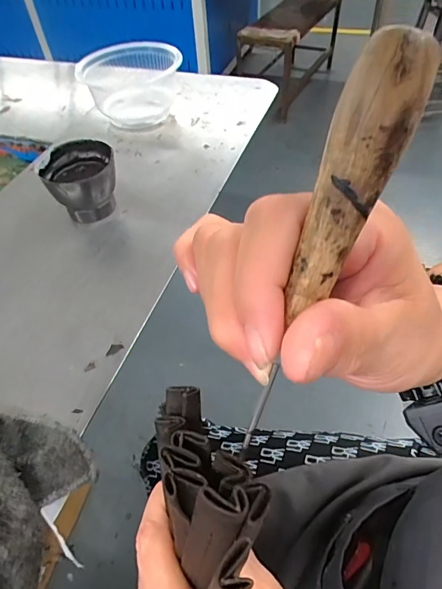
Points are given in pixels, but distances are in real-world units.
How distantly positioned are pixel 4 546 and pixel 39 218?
262mm

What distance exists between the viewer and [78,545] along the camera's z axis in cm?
95.4

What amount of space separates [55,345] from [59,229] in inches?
4.89

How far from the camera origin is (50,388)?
25.8 centimetres

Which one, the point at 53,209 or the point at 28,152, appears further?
the point at 28,152

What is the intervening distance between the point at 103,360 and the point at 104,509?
37.23 inches

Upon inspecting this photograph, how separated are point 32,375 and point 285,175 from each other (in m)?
1.921

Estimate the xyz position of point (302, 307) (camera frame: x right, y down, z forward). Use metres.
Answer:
(0.023, 0.004, 0.114)

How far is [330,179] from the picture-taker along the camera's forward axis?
0.329 feet

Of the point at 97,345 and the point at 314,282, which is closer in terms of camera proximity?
the point at 314,282

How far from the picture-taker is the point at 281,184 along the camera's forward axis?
2.005m

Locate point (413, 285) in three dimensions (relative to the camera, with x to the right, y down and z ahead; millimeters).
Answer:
(64, -3, 135)

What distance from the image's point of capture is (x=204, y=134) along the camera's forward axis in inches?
17.46

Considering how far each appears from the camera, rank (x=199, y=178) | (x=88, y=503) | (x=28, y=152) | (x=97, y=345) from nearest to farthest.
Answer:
1. (x=97, y=345)
2. (x=199, y=178)
3. (x=28, y=152)
4. (x=88, y=503)

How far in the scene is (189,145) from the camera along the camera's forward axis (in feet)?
1.436

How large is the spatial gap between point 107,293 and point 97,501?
0.936 m

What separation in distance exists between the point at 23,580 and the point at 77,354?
0.126 m

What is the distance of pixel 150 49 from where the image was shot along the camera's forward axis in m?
0.465

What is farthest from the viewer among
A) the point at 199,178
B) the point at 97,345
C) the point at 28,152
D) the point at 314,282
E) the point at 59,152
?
the point at 28,152

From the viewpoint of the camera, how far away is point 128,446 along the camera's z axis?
1140 mm

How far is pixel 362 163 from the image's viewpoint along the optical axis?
0.313ft

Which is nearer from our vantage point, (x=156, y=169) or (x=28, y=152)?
(x=156, y=169)

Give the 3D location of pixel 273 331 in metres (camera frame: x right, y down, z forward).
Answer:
(0.014, 0.010, 0.112)
